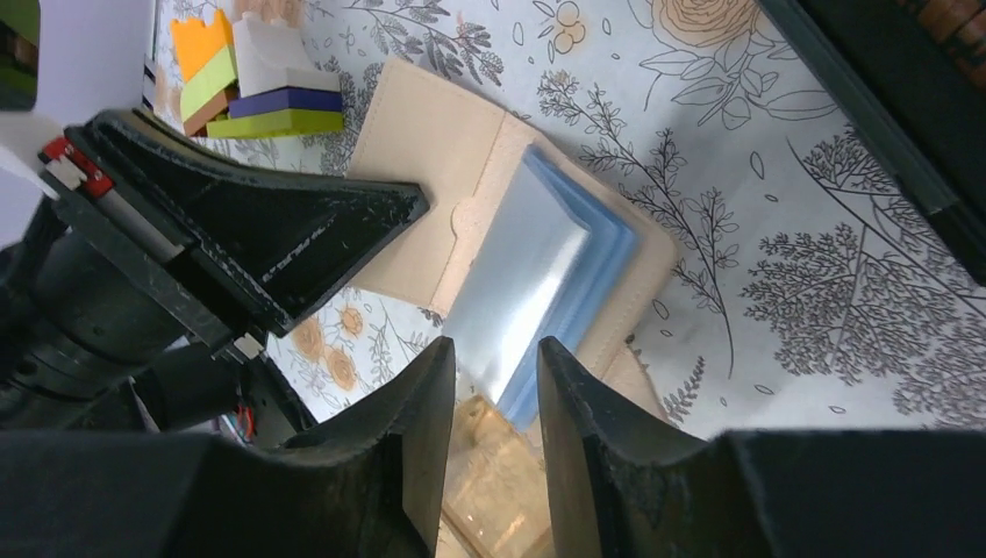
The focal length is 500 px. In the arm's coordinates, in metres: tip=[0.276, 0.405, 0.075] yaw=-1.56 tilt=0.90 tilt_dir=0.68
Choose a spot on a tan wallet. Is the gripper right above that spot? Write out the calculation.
Tan wallet: pixel (443, 142)
Spot straight below the gripper: (552, 321)
Offset right in the picture: about -0.073 m
Offset up in the picture: about 0.064 m
Picture right, in the arm's axes = (cos(yaw), sin(yaw)) = (cos(-1.56), sin(-1.56)) = (0.011, -1.000)
Picture up, in the arm's axes = (-sin(yaw), cos(yaw)) = (1.000, 0.011)
Move = offset right * picture right + offset up * picture up = -0.073 * (0.011, -1.000) + 0.064 * (1.000, 0.011) = (0.063, 0.074) m
Goal = tip + move = (0.276, 0.405) + (0.063, 0.074) = (0.339, 0.479) m
Distance to move = sqrt(0.063^2 + 0.074^2) = 0.097 m
Lined up (within 0.02 m)? 0.097 >= 0.02, so no
